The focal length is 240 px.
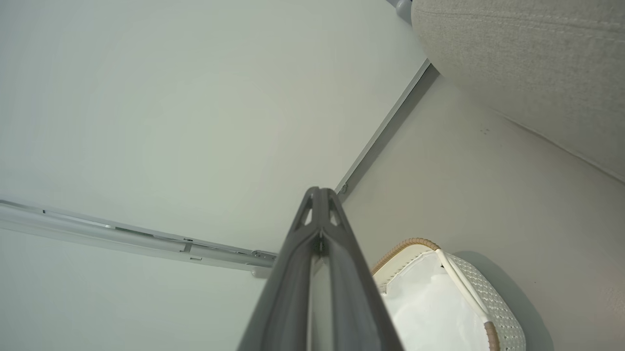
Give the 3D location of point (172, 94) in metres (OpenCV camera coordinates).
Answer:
(-0.382, -0.266, 0.638)

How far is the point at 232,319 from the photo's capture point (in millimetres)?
774

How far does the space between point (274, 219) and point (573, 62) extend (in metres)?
0.911

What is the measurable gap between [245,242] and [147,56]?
0.739 meters

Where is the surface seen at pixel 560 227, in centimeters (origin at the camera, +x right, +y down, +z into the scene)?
(41.5, 5.9, 38.2)

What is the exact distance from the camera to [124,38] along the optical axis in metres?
0.540

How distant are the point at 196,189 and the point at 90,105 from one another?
0.368 metres

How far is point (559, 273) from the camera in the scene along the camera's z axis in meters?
0.366

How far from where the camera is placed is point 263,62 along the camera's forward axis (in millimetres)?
632

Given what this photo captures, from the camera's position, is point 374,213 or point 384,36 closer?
point 384,36

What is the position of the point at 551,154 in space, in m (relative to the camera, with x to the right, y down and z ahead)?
(0.440, -0.069, 0.423)

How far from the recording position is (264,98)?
0.689 meters

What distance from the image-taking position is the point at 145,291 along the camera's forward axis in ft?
2.315

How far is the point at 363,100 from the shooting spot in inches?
28.59

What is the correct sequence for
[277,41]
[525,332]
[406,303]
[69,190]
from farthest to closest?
[69,190], [277,41], [406,303], [525,332]

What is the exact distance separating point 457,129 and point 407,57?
0.248 metres

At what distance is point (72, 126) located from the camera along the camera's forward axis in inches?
24.67

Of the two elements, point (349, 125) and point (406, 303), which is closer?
point (406, 303)

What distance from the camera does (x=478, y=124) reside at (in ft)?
1.888

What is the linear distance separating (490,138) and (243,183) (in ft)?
2.406

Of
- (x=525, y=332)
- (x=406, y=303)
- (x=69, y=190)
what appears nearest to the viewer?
(x=525, y=332)

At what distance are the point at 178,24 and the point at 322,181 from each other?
60.5cm

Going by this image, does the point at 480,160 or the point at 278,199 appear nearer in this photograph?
the point at 480,160
